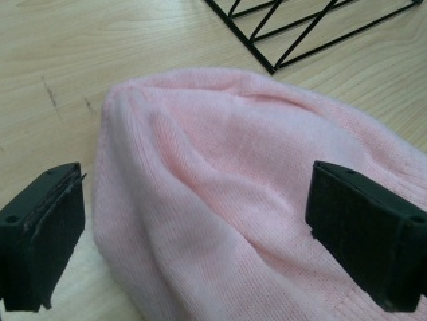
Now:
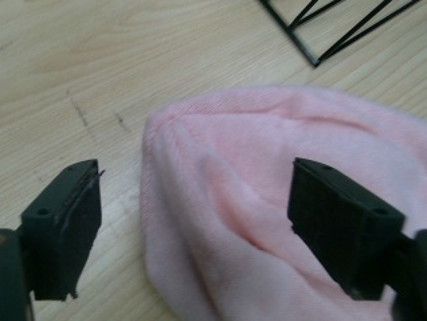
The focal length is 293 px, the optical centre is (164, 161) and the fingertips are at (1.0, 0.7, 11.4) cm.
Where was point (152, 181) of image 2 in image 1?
[107, 145]
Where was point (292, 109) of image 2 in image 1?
[242, 88]
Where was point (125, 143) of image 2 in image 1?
[91, 123]
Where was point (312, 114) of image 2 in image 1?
[259, 91]
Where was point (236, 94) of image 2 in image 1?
[192, 72]
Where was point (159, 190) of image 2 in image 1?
[113, 152]
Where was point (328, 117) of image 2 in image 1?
[274, 95]
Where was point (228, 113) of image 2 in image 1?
[184, 88]
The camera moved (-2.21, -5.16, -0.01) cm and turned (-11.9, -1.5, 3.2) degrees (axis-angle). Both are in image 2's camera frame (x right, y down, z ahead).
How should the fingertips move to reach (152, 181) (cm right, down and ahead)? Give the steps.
Same point in image 1: (107, 145)
Lens distortion: small
With the camera's turn undone = (107, 145) rotated by (11.9, 1.5, -3.2) degrees = (111, 86)
Shift in y = 86 - 181 = -95 px
Pixels from centre = 86 - 161 = -75 px
Depth = (focal length × move down - pixels from centre × move ahead) / shift = (293 × (-5.16) - (-75) × (-0.01)) / (-95) = (-1511.88 - 0.75) / (-95) = -1512.63 / (-95) = 15.9 cm
Right of the camera = (x - centre x) × depth / focal length = (152 - 164) × 15.9 / 293 = -0.7 cm
Down from the camera = (y - centre y) × depth / focal length = (181 - 161) × 15.9 / 293 = 1.1 cm
Offset = (right, down, depth) - fingertips = (-0.7, 1.1, 15.9) - (1.0, 0.7, 11.4) = (-1.7, 0.4, 4.5) cm
If I closed now, would that point be between the fingertips? no
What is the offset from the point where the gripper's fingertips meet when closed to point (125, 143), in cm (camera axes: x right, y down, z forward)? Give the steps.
Same point in image 1: (91, 123)
Lens distortion: small
With the camera's turn undone = (91, 123) rotated by (11.9, 1.5, -3.2) degrees = (92, 63)
Shift in y = 63 - 143 = -80 px
Pixels from centre = 63 - 161 = -98 px
Depth = (focal length × move down - pixels from centre × move ahead) / shift = (293 × (-5.16) - (-98) × (-0.01)) / (-80) = (-1511.88 - 0.98) / (-80) = -1512.86 / (-80) = 18.9 cm
Right of the camera = (x - centre x) × depth / focal length = (125 - 164) × 18.9 / 293 = -2.5 cm
Down from the camera = (y - centre y) × depth / focal length = (143 - 161) × 18.9 / 293 = -1.2 cm
Offset = (right, down, depth) - fingertips = (-2.5, -1.2, 18.9) - (1.0, 0.7, 11.4) = (-3.5, -1.9, 7.5) cm
If I closed now, would that point be between the fingertips? no
